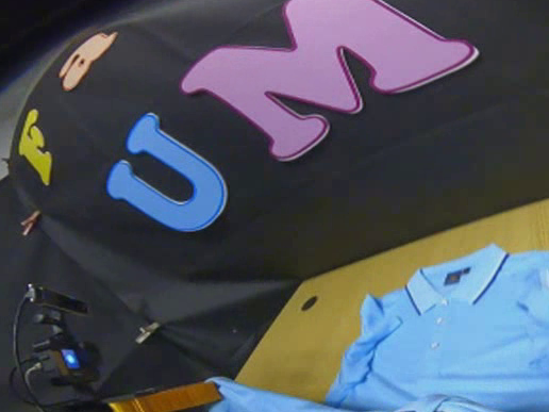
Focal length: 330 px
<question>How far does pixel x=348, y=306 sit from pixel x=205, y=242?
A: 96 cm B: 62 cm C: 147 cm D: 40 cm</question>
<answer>D: 40 cm</answer>
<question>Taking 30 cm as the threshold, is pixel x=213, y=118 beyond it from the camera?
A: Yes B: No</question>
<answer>A: Yes</answer>
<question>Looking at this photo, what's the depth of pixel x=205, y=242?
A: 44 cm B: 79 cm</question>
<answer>B: 79 cm</answer>
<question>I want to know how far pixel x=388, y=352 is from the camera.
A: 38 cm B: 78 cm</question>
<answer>A: 38 cm</answer>
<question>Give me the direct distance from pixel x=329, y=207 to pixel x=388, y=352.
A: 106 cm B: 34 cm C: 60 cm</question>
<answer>B: 34 cm</answer>
